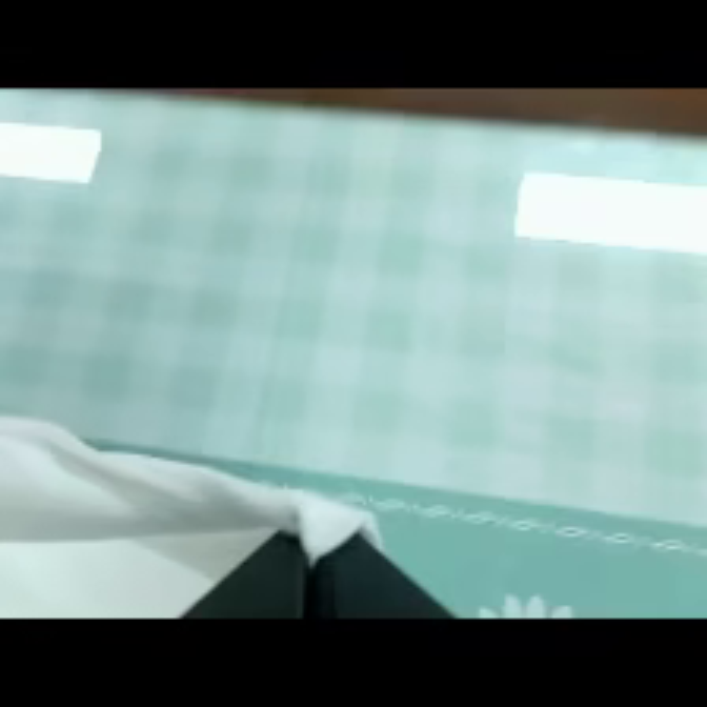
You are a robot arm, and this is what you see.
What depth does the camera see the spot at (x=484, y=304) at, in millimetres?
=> 643 mm
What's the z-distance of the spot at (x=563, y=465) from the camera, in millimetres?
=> 587 mm
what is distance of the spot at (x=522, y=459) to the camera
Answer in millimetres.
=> 591 mm
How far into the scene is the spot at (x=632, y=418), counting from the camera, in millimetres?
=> 597 mm
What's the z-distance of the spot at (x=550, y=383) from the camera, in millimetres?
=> 612 mm
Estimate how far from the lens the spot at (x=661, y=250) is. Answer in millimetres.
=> 646 mm
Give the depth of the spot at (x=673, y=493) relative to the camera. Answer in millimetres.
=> 575 mm
